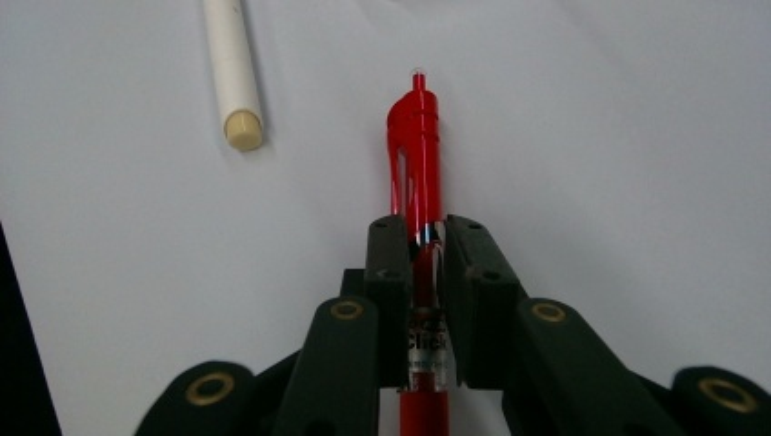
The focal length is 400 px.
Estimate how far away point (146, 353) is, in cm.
10.8
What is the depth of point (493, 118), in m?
0.136
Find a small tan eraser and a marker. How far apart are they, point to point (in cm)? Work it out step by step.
Small tan eraser: pixel (242, 124), depth ≈ 12.2 cm
Marker: pixel (228, 55), depth ≈ 13.3 cm
Offset across the image ≈ 2.8 cm
Depth offset = 13.3 - 12.2 = 1.1 cm
Straight-line distance = √(offset across the image² + depth offset²) = √(2.8² + 1.1²) = 3.0 cm
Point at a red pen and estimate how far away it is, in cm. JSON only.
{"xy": [413, 115], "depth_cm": 10.1}
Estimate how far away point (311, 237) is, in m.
0.120
